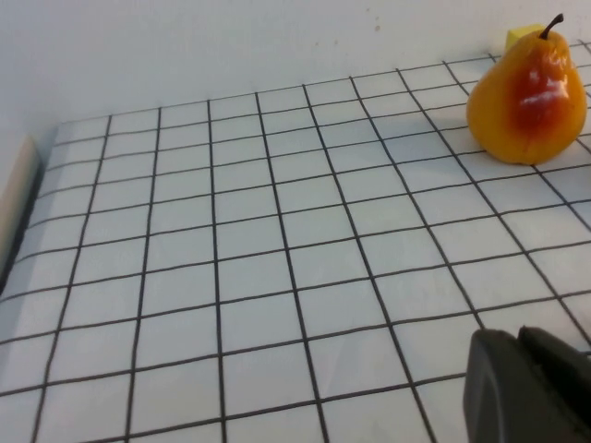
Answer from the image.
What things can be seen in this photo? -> A white surface with a black grid, a pear, part of something yellow behind it, and a dark gripper part at the bottom right.
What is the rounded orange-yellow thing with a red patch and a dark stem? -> It looks like a pear, possibly a toy one.
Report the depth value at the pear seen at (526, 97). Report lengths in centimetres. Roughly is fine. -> 41
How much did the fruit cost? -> Can't tell from the photo.
